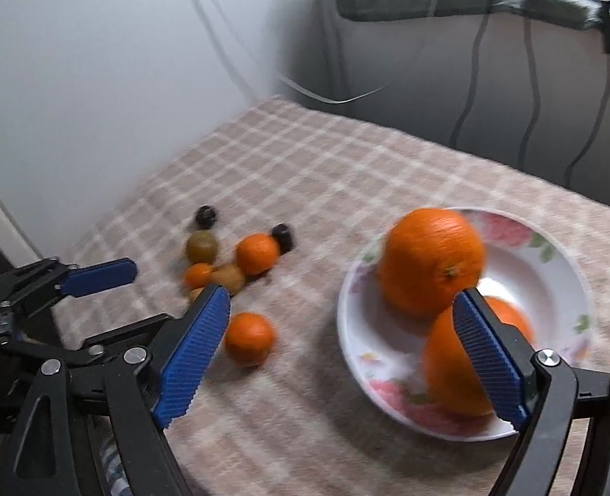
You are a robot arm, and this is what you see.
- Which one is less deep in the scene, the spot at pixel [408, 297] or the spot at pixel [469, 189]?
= spot at pixel [408, 297]
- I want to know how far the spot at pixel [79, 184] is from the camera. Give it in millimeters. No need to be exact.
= 366
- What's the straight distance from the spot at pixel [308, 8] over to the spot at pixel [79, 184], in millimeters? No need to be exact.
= 486
